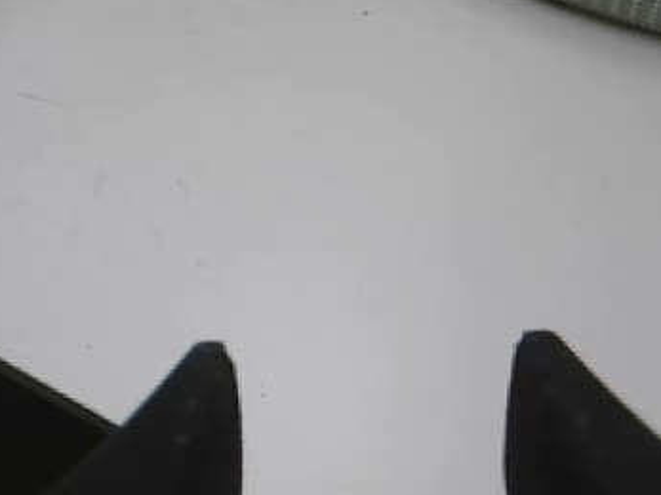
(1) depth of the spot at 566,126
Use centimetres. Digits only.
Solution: 46.4
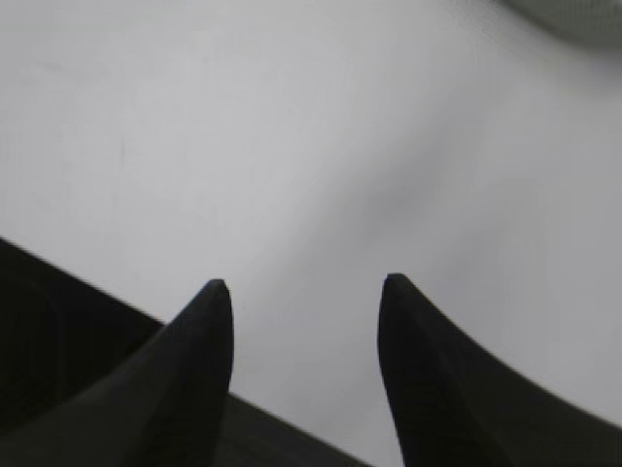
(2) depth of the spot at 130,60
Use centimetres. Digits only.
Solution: 31.4
